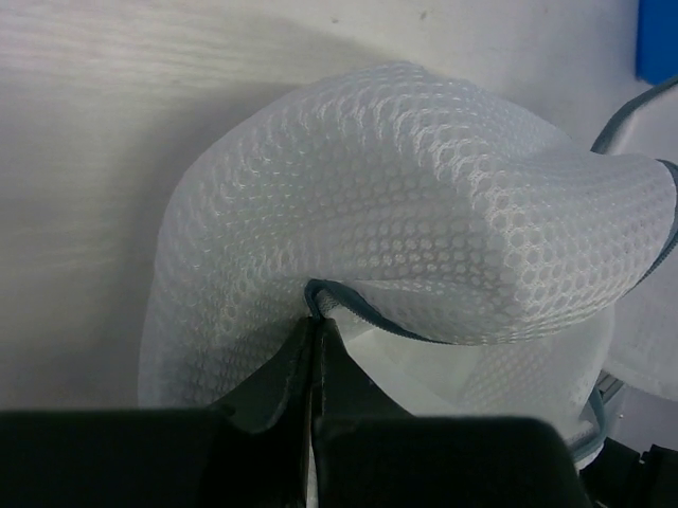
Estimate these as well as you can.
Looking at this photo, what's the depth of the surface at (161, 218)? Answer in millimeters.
about 109mm
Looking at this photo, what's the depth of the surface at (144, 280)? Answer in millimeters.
about 111mm
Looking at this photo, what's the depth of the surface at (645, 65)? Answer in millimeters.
about 314mm
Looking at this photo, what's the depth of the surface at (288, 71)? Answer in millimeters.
about 123mm
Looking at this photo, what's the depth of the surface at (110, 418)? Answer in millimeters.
about 33mm
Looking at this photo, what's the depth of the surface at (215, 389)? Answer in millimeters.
about 111mm
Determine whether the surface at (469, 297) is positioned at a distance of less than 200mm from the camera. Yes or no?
yes
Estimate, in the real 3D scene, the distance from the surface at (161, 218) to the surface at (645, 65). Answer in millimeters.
about 373mm
